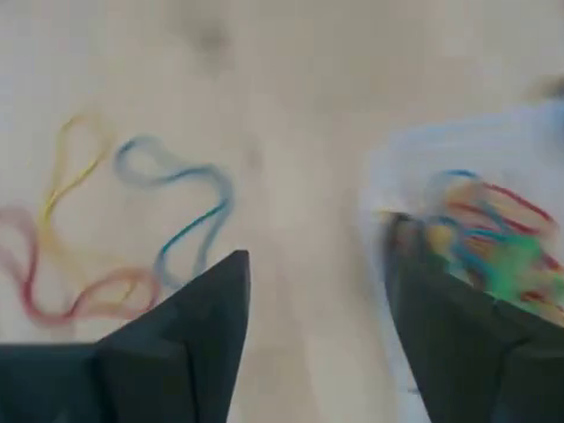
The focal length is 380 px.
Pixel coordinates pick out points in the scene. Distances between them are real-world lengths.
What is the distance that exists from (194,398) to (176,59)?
256 millimetres

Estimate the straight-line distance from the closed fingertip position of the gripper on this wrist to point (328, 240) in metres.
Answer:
0.15

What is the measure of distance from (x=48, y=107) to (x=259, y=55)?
153mm

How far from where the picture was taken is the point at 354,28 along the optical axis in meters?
0.28

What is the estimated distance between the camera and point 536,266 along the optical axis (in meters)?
0.26

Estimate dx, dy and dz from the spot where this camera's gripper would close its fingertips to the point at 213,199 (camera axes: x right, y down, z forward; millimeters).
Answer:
(-54, -27, 147)

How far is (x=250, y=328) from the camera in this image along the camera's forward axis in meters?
0.24

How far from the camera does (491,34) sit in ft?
0.92

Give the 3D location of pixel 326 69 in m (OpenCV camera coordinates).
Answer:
(0.031, -0.101, 0.272)

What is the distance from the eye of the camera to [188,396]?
6.3cm

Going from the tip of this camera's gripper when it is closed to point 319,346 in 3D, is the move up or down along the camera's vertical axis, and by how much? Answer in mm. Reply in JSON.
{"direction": "down", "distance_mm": 68}

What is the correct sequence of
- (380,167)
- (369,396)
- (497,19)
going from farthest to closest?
(497,19) → (380,167) → (369,396)

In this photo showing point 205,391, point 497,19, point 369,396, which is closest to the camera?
point 205,391

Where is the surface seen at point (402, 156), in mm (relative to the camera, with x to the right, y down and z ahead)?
(83, -38, 265)

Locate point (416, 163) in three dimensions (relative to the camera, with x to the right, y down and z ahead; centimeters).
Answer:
(9.3, -3.3, 26.5)

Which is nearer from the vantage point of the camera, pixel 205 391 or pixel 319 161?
pixel 205 391

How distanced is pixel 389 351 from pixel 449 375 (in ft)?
0.60

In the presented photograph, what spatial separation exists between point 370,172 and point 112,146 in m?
0.18

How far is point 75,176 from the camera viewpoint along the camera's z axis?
0.838ft

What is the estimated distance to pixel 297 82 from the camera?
0.886 feet

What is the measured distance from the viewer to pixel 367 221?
0.843 ft

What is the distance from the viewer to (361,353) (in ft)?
0.80

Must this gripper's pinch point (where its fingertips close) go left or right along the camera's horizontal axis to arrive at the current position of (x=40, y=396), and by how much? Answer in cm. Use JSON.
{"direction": "left", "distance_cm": 3.0}

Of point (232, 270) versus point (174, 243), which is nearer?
point (232, 270)

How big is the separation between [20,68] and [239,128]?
163 mm

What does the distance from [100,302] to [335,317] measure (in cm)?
15.3

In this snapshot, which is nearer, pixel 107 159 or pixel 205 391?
pixel 205 391
